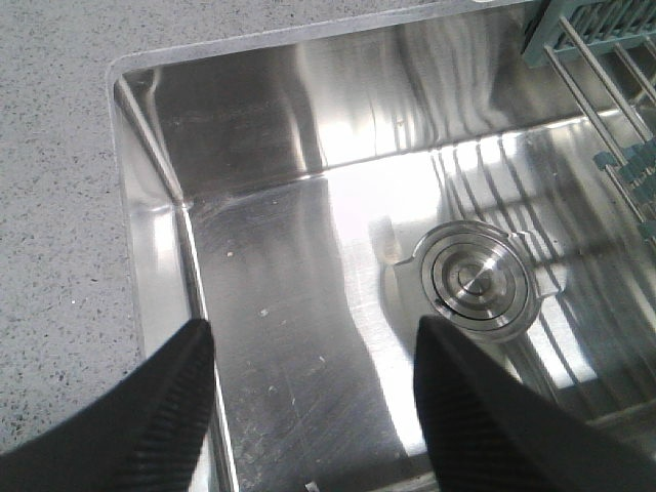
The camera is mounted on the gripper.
distance from camera to the drain at x=477, y=282:
525 mm
pixel x=484, y=315 z distance from camera:
511 mm
distance from camera to pixel x=19, y=85:
361 mm
pixel x=566, y=66 z-depth:
470 mm
